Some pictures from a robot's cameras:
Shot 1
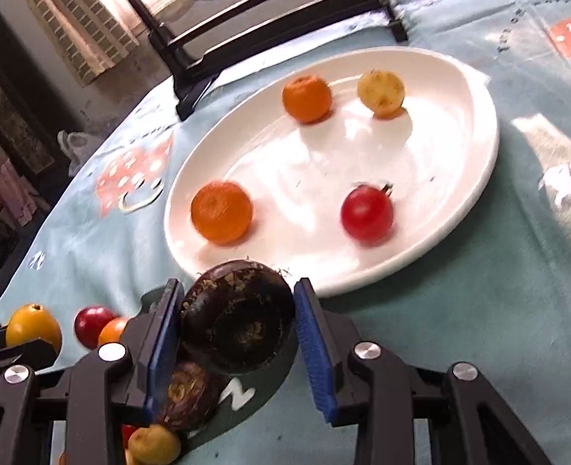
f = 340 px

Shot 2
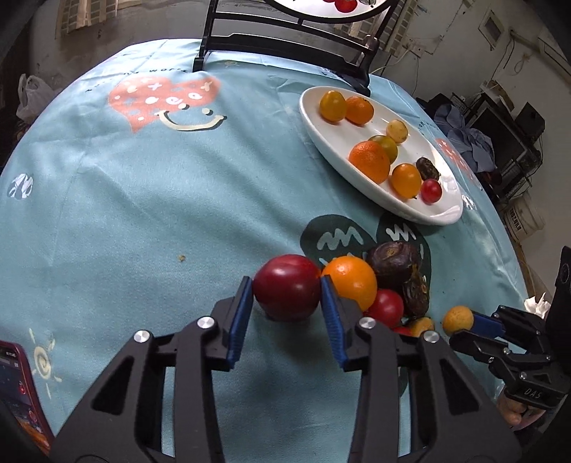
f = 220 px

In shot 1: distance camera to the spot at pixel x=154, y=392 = 7.1 cm
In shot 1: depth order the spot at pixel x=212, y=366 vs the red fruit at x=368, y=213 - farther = The red fruit at x=368, y=213
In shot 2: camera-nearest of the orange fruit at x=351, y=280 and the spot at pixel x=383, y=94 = The orange fruit at x=351, y=280
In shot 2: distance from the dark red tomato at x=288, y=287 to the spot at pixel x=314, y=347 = 5.1 cm
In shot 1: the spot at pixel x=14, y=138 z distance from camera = 133.5 cm
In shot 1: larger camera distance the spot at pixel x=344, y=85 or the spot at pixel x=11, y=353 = The spot at pixel x=344, y=85
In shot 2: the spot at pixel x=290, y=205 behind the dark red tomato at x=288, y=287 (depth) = 6.6 cm
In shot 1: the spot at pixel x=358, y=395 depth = 7.3 cm
